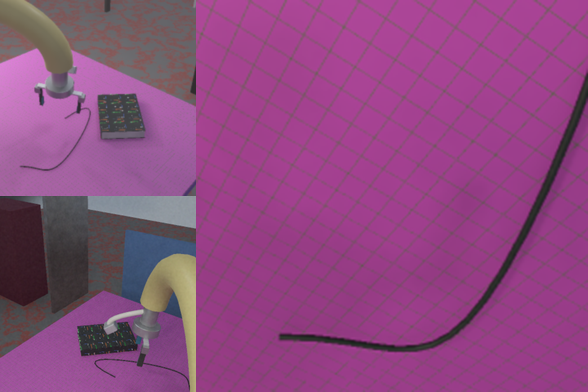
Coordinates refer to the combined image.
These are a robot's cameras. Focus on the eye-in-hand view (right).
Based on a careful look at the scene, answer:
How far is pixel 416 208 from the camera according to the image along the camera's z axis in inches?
8.51

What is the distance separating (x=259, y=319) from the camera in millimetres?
280

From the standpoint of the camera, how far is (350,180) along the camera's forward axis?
0.210 metres

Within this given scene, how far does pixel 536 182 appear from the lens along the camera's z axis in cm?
20.0

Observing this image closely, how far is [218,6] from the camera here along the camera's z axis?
0.167 meters
